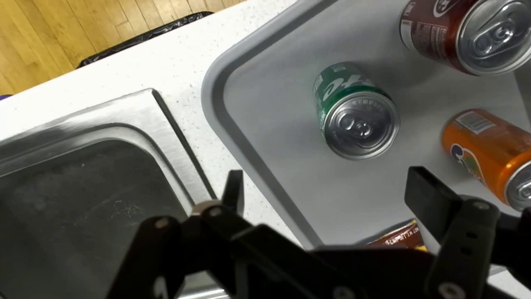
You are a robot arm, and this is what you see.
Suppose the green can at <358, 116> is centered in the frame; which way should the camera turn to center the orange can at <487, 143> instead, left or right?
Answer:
Right
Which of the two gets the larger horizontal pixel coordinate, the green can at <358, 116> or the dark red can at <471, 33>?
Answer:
The dark red can
